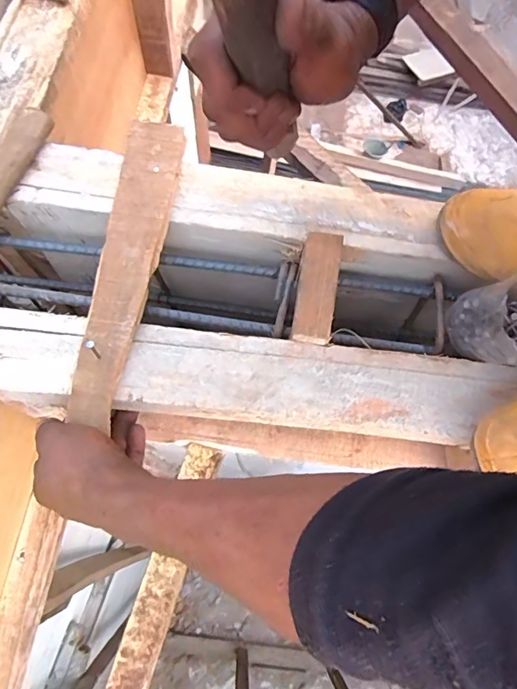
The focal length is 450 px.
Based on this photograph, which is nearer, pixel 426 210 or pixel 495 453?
pixel 495 453

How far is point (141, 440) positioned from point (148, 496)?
0.143 metres

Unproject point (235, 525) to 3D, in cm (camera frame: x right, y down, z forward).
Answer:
(-1.1, 8.4, 21.1)

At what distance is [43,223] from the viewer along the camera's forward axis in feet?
1.509

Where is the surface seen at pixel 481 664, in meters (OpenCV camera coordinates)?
(0.064, 0.092, 0.131)

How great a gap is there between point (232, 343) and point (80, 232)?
0.212m

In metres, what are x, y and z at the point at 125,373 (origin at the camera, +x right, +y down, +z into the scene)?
(-0.112, 0.025, 0.382)

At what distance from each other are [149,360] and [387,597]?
283 mm

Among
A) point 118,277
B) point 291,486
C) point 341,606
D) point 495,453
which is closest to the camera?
point 341,606

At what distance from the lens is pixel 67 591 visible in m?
1.073

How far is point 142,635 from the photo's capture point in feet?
1.996

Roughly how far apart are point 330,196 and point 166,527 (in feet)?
1.149

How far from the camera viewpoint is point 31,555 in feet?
2.172

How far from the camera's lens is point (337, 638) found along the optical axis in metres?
0.162

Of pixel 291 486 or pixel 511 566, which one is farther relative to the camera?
pixel 291 486

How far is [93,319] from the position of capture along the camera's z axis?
38.0cm

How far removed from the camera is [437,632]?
0.446 feet

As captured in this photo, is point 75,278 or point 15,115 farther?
point 75,278

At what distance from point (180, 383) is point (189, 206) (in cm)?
17.6

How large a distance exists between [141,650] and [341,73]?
68.9 cm

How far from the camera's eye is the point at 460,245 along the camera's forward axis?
41.8cm

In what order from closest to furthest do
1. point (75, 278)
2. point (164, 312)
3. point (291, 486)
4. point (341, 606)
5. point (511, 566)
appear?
point (511, 566), point (341, 606), point (291, 486), point (164, 312), point (75, 278)

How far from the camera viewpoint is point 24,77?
1.544ft
